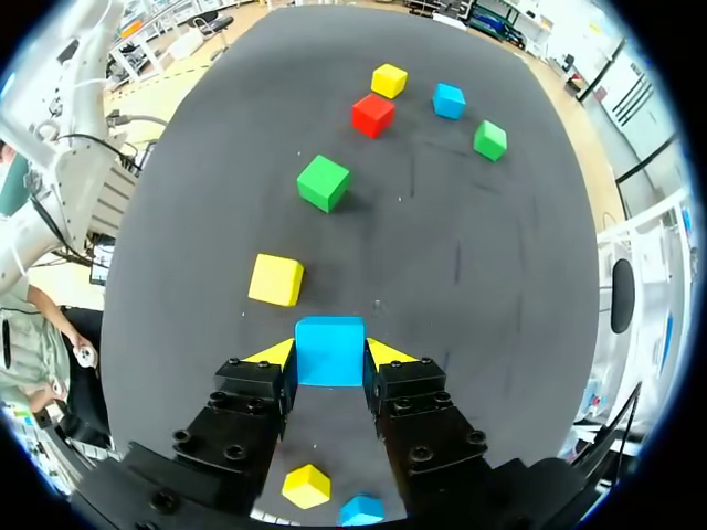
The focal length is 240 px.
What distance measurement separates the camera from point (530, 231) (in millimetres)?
190

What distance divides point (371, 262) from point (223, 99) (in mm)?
282

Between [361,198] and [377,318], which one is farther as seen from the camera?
[361,198]

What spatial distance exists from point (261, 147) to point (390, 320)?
8.03 inches

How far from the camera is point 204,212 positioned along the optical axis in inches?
7.72

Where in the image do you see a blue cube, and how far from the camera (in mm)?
(329, 351), 96 mm

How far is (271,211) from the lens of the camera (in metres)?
0.20

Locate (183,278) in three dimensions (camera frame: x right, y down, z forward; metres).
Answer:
(-0.145, 0.020, 0.183)

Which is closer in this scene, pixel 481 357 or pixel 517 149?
pixel 481 357

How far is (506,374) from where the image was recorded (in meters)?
0.16

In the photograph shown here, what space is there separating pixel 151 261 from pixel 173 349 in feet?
0.31

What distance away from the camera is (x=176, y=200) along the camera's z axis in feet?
0.66

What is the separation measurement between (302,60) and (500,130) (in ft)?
0.93

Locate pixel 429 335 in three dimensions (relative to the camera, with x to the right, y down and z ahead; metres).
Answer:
(0.073, 0.063, 0.172)

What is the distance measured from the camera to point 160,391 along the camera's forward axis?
159 mm

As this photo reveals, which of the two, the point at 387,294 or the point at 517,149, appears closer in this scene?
the point at 387,294

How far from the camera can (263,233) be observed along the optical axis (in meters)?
0.19

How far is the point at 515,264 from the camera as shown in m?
0.18
